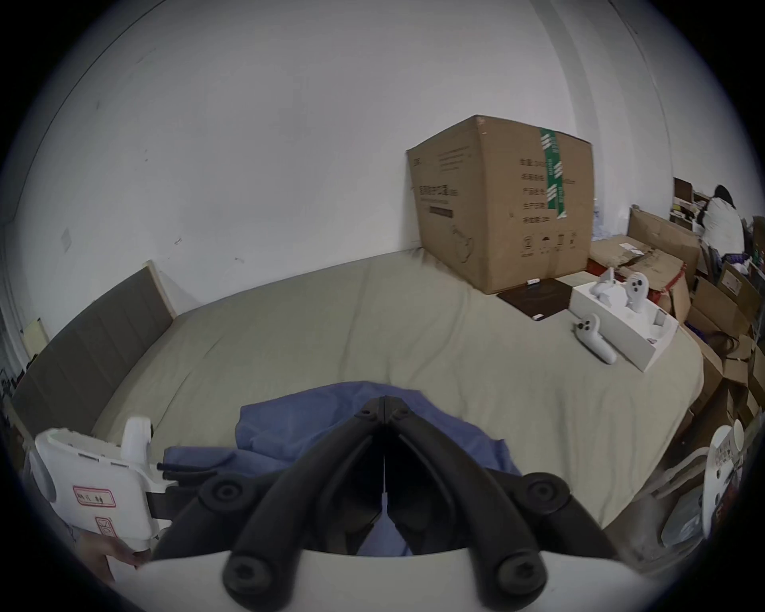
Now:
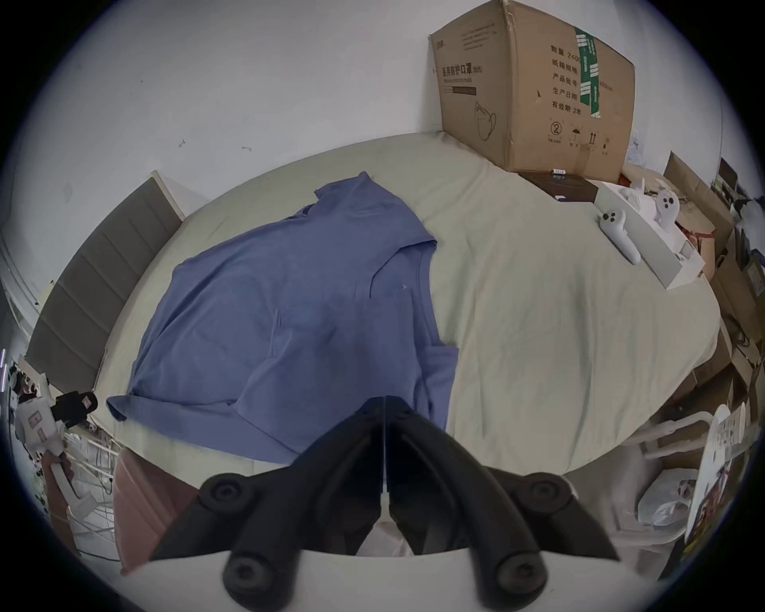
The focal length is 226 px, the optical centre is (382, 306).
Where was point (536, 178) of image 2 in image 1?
[513, 297]
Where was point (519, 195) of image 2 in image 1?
[500, 326]
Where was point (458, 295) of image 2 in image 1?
hidden
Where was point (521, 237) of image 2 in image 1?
[506, 377]
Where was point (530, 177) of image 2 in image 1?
[508, 297]
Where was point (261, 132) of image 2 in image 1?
[253, 245]
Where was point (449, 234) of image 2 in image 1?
[442, 386]
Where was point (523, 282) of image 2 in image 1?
[510, 426]
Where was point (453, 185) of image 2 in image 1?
[440, 324]
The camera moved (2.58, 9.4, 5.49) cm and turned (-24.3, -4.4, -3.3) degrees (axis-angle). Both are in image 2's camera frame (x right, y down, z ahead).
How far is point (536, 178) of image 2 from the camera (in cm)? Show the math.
Match in image 1: (513, 297)
Lens distortion: too large to triangulate
Estimated depth ~ 41.7 cm
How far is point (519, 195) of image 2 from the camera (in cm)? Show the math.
Match in image 1: (500, 326)
Lens distortion: too large to triangulate
Estimated depth ~ 37.1 cm
